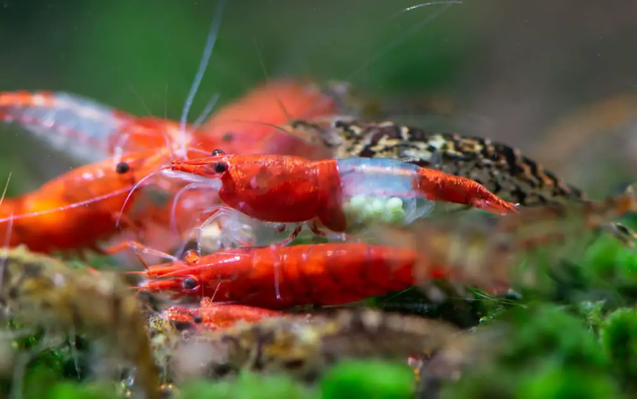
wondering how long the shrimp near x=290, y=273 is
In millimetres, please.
24 millimetres
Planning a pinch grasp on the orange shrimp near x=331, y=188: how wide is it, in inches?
0.2 inches
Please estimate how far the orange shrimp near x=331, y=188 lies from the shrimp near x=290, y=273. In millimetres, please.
6 millimetres
